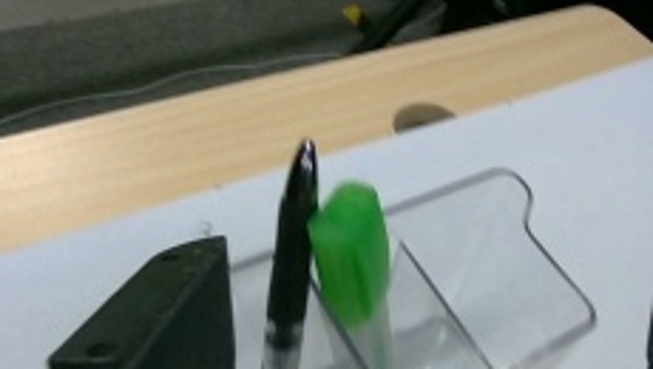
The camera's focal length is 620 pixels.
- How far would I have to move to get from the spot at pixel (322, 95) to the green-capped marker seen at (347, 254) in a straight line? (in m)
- 0.273 metres
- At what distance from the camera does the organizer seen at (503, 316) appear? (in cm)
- 22.3 centimetres
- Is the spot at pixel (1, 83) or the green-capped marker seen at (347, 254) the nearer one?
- the green-capped marker seen at (347, 254)
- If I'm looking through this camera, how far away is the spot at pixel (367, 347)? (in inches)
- 7.3 inches
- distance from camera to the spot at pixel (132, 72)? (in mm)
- 1455 millimetres
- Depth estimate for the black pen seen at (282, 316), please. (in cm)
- 18.0 centimetres
